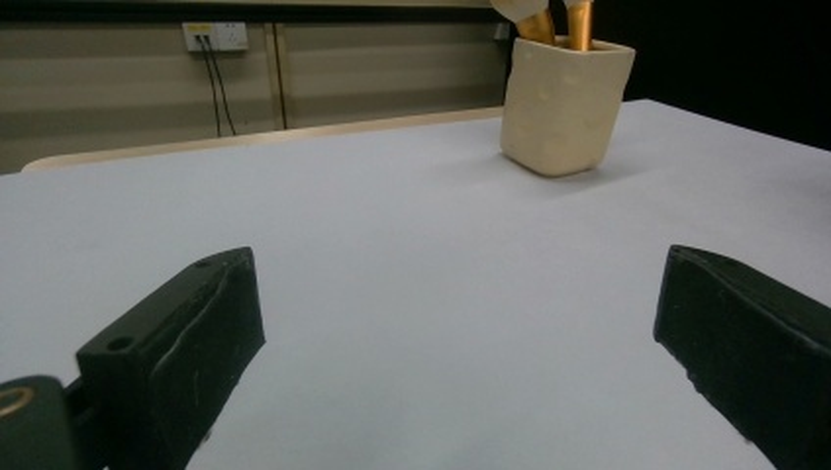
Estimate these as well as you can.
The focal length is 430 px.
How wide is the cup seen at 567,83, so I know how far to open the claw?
Probably around 3.8 in.
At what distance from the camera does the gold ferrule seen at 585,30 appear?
Estimated at 13.6 in.
